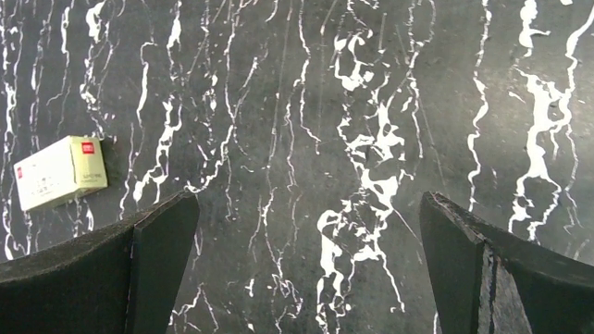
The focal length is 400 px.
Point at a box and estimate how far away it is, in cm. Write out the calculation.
Position in the image: (59, 173)
Endpoints: (49, 146), (69, 199)
Size in pixels = √((69 − 49)² + (199 − 146)²) = 57 px
Physical size ≈ 6.0 cm
Depth = focal length × physical size / size in pixels = 400 × 6.0 / 57 = 42.1 cm
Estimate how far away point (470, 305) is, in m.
0.099
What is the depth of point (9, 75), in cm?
51.3
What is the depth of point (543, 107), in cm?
24.3
